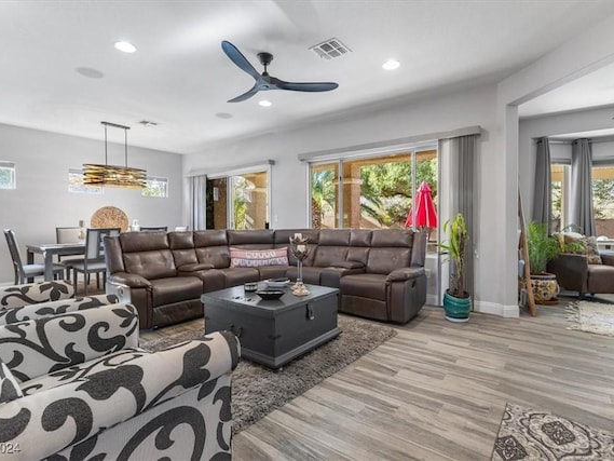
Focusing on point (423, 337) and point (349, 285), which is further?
point (349, 285)

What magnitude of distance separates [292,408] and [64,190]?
631 cm

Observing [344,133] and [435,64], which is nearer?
[435,64]

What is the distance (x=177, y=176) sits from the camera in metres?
7.89

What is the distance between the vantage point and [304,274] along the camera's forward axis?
169 inches

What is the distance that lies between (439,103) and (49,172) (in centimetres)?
670

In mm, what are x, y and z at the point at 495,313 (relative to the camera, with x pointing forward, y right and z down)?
(3917, 2293, 1008)

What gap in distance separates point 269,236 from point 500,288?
10.8 feet

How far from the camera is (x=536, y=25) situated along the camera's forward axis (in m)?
2.71

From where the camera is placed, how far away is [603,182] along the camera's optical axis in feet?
19.1

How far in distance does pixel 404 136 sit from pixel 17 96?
5172 millimetres

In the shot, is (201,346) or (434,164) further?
(434,164)

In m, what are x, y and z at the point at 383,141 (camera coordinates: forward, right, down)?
(4.73, 1.13, -1.30)

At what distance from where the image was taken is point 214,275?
399 cm

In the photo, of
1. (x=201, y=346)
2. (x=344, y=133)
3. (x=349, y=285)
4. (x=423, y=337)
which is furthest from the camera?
(x=344, y=133)

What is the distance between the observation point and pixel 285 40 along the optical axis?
289cm

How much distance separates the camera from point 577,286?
178 inches

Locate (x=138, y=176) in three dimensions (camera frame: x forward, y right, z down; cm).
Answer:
(509, -269, -86)

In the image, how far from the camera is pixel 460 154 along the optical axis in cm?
408

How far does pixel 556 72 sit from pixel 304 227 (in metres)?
3.87

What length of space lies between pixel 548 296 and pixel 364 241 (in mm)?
2523

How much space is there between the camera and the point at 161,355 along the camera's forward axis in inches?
43.4

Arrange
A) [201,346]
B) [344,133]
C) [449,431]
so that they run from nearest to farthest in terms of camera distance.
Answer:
1. [201,346]
2. [449,431]
3. [344,133]
